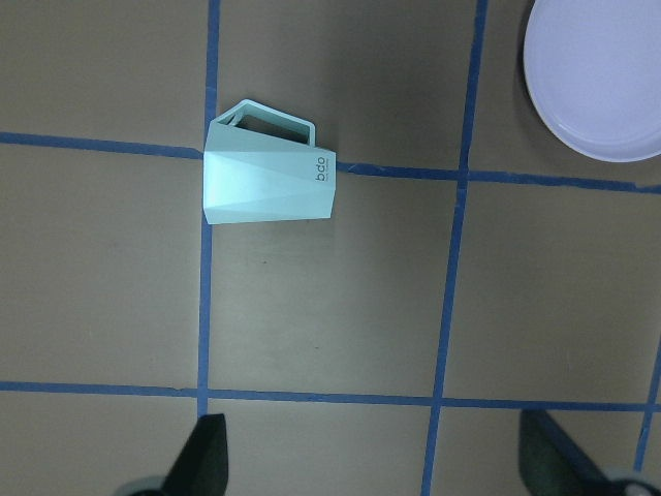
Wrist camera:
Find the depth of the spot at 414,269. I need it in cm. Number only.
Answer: 48.0
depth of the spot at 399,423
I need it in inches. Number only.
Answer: 20.1
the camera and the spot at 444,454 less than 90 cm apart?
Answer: Yes.
